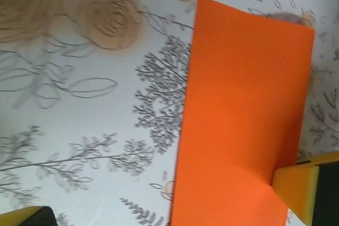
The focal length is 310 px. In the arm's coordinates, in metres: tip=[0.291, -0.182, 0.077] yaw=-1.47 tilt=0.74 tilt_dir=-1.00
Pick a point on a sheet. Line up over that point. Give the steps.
Sheet: pixel (247, 138)
Spot straight below the gripper: (116, 166)
Offset right in the picture ≈ 0.084 m
Offset up in the picture ≈ 0.000 m
Picture right, in the arm's axes = (cos(yaw), sin(yaw)) = (cos(-1.47), sin(-1.47)) = (0.101, -0.995)
Picture up, in the arm's axes = (-sin(yaw), cos(yaw)) = (0.995, 0.101)
Move = offset right × picture right + offset up × picture up = 0.084 × (0.101, -0.995) + 0.000 × (0.995, 0.101) = (0.008, -0.084) m
Goal = tip + move = (0.291, -0.182) + (0.008, -0.084) = (0.299, -0.266) m
Distance to move = √(0.008² + (-0.084)²) = 0.084 m
Lined up before moving (within 0.02 m)? 0.084 ≥ 0.02, so no
